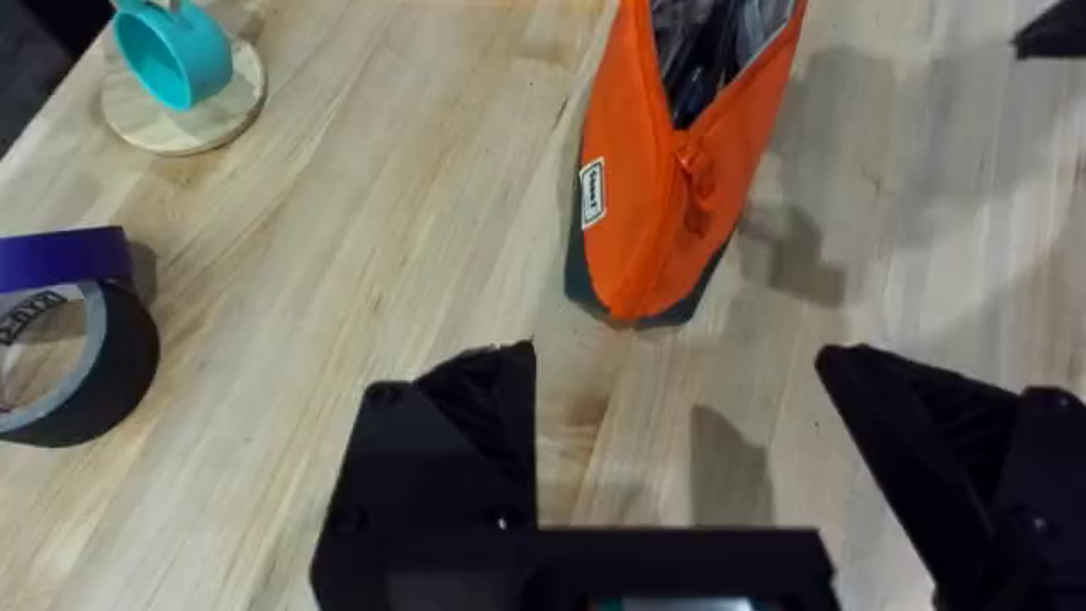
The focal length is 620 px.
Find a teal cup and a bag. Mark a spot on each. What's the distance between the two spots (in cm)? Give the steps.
Teal cup: pixel (172, 41), depth ≈ 31.8 cm
Bag: pixel (703, 145), depth ≈ 30.1 cm
Offset in the image plane ≈ 27.5 cm
Depth offset = 31.8 - 30.1 = 1.7 cm
Total distance = √(offset in the image plane² + depth offset²) = √(27.5² + 1.7²) = 27.6 cm
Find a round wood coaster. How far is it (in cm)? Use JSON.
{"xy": [172, 133], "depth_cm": 38.7}
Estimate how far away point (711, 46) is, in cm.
38.6
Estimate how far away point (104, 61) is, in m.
0.414
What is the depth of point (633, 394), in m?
0.348
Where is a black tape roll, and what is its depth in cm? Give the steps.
Pixel: (95, 396)
Edge pixels: (49, 445), (131, 293)
Span in pixels = √((131 - 49)² + (445 - 293)²) = 173 px
True span ≈ 8.5 cm
Distance from the camera = focal length × true span / span in pixels = 620 × 8.5 / 173 = 30.5 cm
